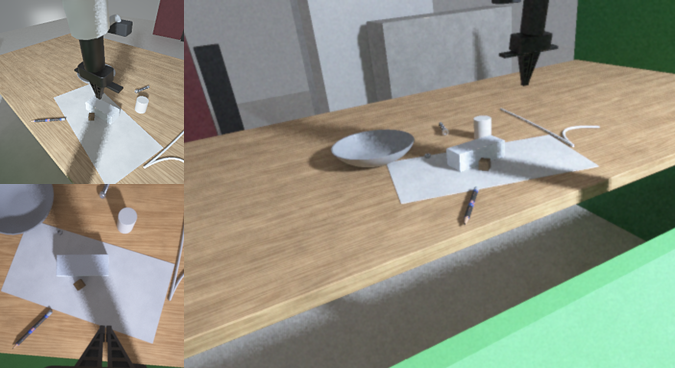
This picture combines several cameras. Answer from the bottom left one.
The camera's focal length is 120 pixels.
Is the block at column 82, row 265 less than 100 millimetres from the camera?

no

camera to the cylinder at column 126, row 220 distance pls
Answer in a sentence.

From where the picture was taken, the cylinder at column 126, row 220 is about 254 millimetres away.

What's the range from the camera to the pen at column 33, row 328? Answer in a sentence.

The range from the camera to the pen at column 33, row 328 is 325 millimetres.

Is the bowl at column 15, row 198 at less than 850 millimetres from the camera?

yes

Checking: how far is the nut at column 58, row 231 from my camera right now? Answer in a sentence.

The photo places the nut at column 58, row 231 at a depth of 326 millimetres.

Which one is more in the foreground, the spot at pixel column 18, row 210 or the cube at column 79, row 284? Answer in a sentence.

Between the cube at column 79, row 284 and the spot at pixel column 18, row 210, the nearer to the camera turns out to be the cube at column 79, row 284.

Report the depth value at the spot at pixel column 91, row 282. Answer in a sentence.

The estimated depth of the spot at pixel column 91, row 282 from the camera is 313 millimetres.

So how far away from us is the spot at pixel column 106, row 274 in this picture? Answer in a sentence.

The spot at pixel column 106, row 274 lies at roughly 269 millimetres from the camera.

